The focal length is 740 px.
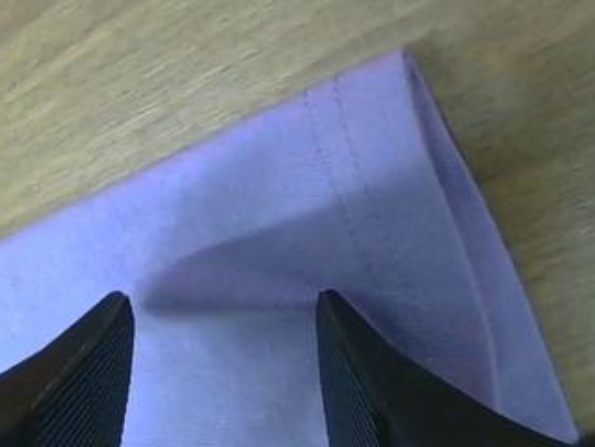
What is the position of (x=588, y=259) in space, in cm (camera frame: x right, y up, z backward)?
(5.2, -0.7, -13.6)

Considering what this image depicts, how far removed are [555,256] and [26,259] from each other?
0.391ft

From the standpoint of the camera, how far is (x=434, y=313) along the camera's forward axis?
0.469 ft

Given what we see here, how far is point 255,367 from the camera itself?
0.532ft

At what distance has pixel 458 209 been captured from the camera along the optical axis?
0.456ft

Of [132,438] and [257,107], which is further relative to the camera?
[132,438]

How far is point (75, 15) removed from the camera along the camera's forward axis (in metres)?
0.159

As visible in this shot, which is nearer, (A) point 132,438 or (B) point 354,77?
(B) point 354,77

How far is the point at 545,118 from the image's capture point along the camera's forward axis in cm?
13.3

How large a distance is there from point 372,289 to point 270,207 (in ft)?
0.085

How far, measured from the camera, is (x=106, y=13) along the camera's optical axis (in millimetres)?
156

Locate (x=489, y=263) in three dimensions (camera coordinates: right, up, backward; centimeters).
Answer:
(3.6, -0.7, -13.9)

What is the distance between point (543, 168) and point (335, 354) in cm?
5.2

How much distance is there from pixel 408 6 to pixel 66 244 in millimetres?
94

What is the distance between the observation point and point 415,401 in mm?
91

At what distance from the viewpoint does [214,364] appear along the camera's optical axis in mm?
165

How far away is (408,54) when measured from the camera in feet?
0.443

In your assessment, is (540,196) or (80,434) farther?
(540,196)

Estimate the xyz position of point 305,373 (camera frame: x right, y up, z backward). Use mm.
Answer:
(2, -32, -158)

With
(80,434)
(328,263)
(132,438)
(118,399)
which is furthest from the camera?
(132,438)

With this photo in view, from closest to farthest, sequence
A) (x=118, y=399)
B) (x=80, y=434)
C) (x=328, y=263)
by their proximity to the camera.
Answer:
(x=80, y=434)
(x=118, y=399)
(x=328, y=263)

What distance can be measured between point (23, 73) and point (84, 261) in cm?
4.6

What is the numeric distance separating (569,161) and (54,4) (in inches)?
4.42
